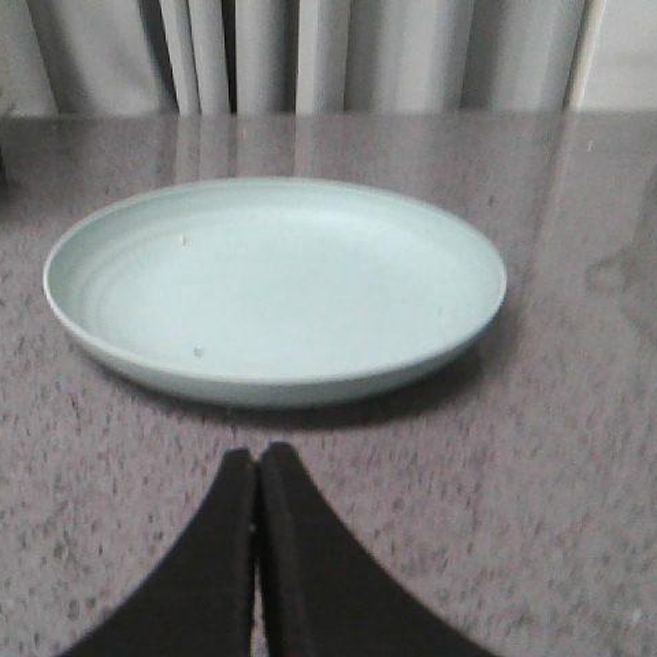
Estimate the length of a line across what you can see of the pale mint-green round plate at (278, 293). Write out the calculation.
Actual size ~ 18.5 cm
Opposite edges: (45, 292), (503, 292)
Size in pixels = 503 - 45 = 458 px
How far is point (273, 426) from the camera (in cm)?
24.1
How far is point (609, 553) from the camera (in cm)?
19.3
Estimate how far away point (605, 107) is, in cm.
66.3
